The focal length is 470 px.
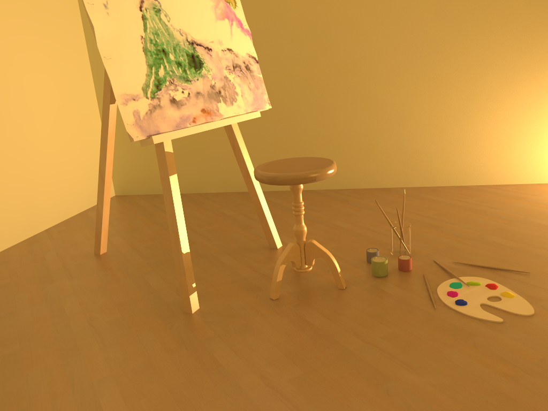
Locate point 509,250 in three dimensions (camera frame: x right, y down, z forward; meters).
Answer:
(1.13, 0.22, 2.28)

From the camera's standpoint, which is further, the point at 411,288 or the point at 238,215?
the point at 238,215

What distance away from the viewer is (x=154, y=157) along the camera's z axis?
3996mm

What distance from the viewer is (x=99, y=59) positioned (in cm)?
386

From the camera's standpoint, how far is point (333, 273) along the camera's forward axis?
2.05 meters

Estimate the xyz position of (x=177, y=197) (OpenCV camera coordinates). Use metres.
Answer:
(-0.40, -0.03, 1.98)

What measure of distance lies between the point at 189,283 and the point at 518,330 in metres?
1.25

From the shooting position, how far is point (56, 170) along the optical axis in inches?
138

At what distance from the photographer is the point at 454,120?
3342mm

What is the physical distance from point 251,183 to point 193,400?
1253 mm

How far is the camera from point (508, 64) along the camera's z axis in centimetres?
316

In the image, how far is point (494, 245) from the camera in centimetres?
236

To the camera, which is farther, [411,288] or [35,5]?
[35,5]

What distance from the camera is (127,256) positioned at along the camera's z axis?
2.69m

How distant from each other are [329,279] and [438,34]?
6.61ft

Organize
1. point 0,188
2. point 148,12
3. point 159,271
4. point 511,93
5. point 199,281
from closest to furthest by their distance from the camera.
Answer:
1. point 148,12
2. point 199,281
3. point 159,271
4. point 0,188
5. point 511,93

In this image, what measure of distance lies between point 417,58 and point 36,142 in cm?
271

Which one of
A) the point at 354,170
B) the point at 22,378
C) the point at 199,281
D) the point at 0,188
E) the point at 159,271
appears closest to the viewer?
the point at 22,378

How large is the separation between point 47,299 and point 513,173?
120 inches

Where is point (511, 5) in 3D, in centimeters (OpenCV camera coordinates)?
(153, -129, 306)

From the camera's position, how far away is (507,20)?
3087 mm

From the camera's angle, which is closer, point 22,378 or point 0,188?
point 22,378

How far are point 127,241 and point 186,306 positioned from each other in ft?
3.73
